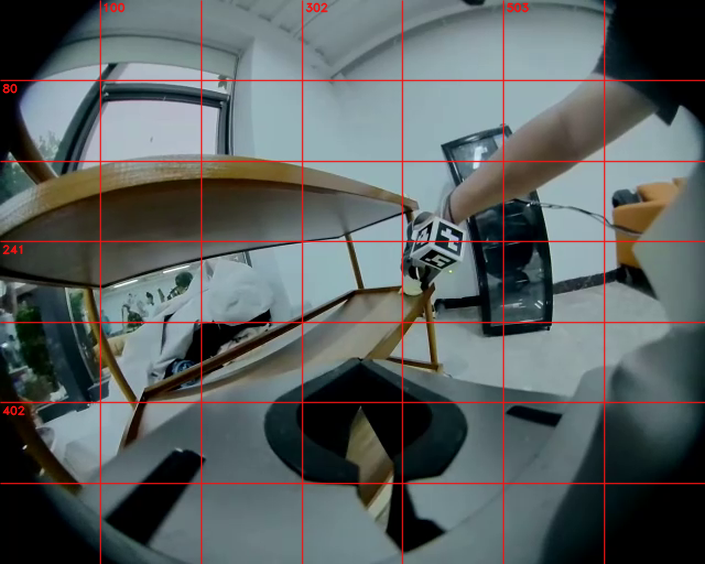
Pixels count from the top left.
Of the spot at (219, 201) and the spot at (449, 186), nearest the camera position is the spot at (219, 201).
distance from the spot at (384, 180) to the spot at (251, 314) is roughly 1296mm
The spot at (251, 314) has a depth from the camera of 463mm.
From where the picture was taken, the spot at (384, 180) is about 1202mm away.
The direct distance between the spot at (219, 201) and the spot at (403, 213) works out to 400mm.
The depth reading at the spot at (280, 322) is 669mm.
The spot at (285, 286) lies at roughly 591mm from the camera.
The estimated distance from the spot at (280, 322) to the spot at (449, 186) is 1332mm.
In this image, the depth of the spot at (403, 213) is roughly 411mm.
